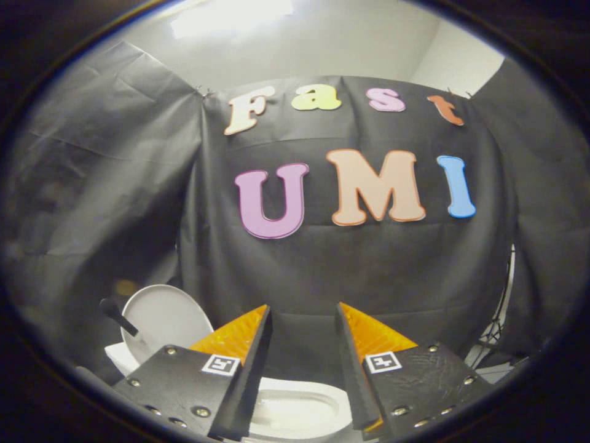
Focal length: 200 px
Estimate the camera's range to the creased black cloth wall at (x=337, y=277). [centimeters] 64.8 cm
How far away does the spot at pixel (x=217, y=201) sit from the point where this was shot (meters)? 0.823 m
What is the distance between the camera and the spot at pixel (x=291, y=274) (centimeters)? 68.8 cm
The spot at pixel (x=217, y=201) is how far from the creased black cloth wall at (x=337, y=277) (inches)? 23.5 in
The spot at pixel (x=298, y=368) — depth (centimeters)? 59.1 cm
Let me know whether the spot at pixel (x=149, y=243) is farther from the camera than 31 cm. Yes
